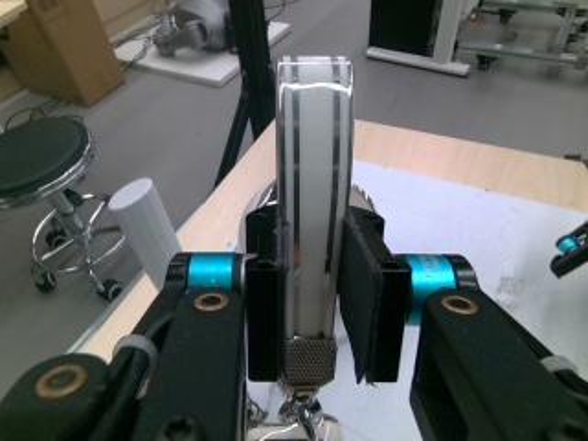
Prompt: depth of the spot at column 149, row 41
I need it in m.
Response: 2.34 metres

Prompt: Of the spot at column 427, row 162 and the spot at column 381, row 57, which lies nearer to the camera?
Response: the spot at column 427, row 162

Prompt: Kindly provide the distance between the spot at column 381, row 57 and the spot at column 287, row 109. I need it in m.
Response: 2.13 metres

